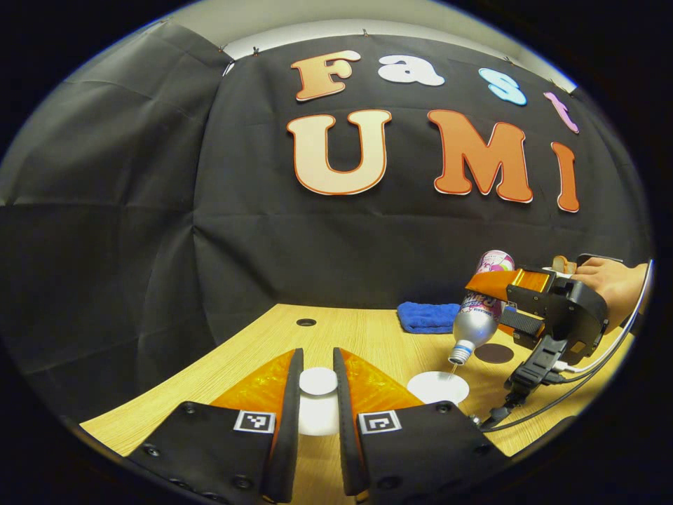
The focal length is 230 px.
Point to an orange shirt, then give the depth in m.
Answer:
not in this picture
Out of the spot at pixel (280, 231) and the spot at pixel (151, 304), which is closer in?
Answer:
spot at pixel (151, 304)
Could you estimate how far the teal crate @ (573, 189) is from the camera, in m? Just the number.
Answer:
no teal crate in view
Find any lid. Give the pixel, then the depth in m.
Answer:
(317, 381), 0.099 meters
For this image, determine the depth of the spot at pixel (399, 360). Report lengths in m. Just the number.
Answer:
0.401
